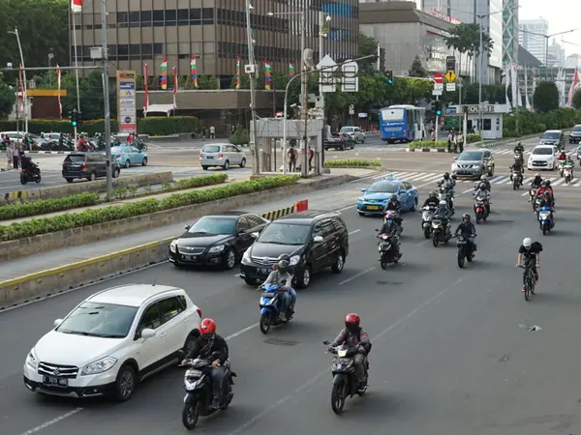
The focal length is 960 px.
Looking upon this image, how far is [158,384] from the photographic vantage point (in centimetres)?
1493

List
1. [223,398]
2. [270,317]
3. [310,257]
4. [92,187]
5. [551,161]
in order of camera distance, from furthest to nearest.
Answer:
1. [551,161]
2. [92,187]
3. [310,257]
4. [270,317]
5. [223,398]

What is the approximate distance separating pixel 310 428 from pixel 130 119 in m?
31.9

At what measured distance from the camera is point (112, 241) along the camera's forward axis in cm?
3040

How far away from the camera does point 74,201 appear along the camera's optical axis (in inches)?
1411

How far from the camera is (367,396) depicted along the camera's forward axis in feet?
46.8

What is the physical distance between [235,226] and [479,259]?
7.01m

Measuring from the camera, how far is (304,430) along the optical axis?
12596mm

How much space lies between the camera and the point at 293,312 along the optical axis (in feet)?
64.3

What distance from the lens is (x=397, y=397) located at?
14140 millimetres

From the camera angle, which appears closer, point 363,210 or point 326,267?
point 326,267

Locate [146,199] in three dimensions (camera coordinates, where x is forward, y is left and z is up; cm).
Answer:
(3539, 532, 66)

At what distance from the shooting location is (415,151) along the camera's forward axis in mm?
78847

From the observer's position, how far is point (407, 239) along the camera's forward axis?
31568 millimetres

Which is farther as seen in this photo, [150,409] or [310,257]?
[310,257]

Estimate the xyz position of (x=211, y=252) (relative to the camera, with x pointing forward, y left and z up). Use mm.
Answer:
(25326, 2090, -936)

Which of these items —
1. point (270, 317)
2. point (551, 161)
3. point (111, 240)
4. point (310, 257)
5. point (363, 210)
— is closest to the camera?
point (270, 317)

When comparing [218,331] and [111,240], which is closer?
[218,331]

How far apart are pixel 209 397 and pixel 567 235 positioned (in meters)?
22.0

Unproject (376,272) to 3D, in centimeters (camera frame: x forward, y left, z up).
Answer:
(2547, -228, -145)

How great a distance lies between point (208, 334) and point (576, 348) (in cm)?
757

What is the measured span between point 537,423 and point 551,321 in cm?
694

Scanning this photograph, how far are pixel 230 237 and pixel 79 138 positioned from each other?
5102cm
